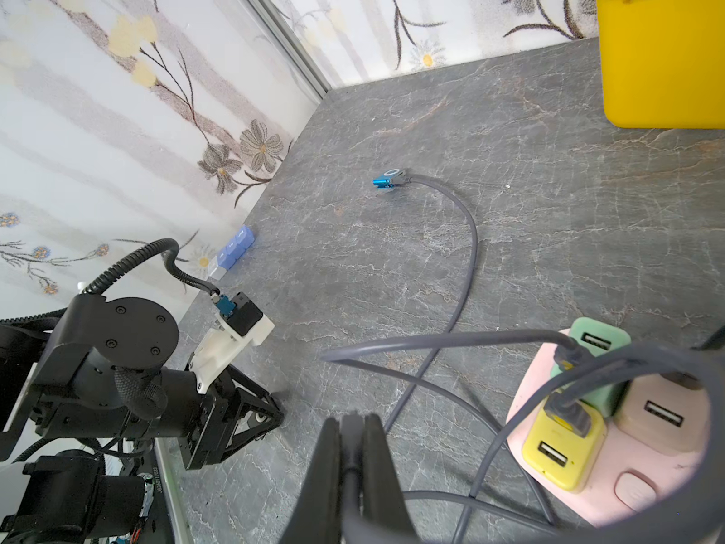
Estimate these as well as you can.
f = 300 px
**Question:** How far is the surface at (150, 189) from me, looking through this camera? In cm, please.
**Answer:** 59.7

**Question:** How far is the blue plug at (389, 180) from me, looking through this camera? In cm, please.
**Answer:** 41.4

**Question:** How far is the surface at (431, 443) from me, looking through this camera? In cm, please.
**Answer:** 26.7

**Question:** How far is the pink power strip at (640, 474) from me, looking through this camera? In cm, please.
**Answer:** 17.3

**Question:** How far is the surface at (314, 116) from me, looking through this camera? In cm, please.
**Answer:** 70.4

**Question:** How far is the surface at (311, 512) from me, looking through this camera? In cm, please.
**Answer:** 6.4

